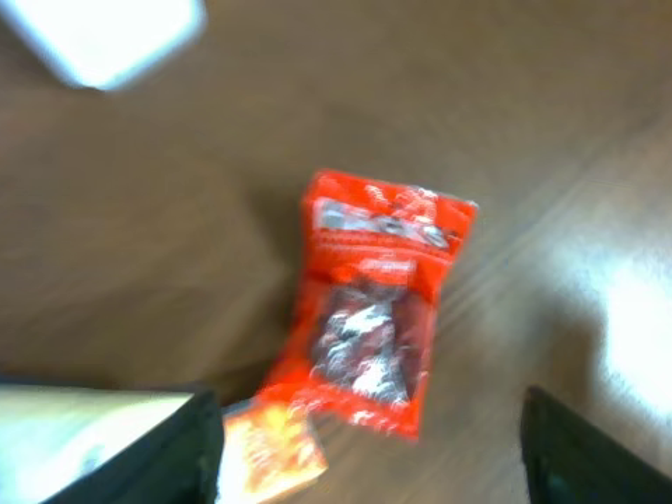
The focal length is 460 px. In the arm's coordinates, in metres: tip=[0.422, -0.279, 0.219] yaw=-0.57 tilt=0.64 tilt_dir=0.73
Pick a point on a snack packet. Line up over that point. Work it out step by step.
Snack packet: at (388, 230)
Where the gripper would land: (311, 354)
Offset right in the image: about 0.045 m
Offset up in the image: about 0.078 m
Image right, in the arm's axes = (cos(yaw), sin(yaw)) = (cos(-0.57), sin(-0.57)) = (0.842, -0.540)
Image up, in the arm's axes = (-sin(yaw), cos(yaw)) = (0.540, 0.842)
Move = offset right * image right + offset up * image up = 0.045 * (0.842, -0.540) + 0.078 * (0.540, 0.842) = (0.080, 0.041) m
Target = tip + move = (0.422, -0.279) + (0.080, 0.041) = (0.502, -0.238) m
Length of the move = sqrt(0.080^2 + 0.041^2) = 0.090 m
Lined up before moving (within 0.02 m)? 0.090 >= 0.02, so no
